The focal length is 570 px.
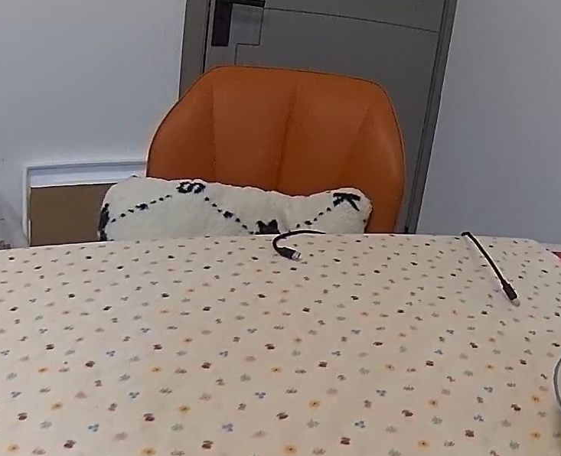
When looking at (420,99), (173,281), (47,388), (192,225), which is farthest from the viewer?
(420,99)

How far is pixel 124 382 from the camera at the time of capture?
38.6 centimetres

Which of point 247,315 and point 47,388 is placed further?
point 247,315

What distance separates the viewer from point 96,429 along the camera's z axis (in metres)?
0.337

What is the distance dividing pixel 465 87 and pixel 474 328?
1.472m

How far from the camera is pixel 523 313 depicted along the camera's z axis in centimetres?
53.7

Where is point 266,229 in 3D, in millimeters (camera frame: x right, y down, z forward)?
(-24, 2, 989)

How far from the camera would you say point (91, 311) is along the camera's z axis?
47.6cm

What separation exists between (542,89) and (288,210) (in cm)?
87.6

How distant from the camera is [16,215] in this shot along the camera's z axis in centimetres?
169.0

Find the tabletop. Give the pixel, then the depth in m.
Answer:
(198, 386), 0.389 m

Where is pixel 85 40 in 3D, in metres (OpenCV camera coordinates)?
(-0.606, -0.599, 1.636)

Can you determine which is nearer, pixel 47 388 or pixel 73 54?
pixel 47 388

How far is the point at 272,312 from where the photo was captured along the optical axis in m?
0.498

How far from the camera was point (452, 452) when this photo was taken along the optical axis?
33.7cm

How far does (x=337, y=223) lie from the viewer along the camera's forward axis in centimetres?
96.2

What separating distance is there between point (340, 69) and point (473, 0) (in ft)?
1.666

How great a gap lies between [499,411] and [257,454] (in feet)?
0.606
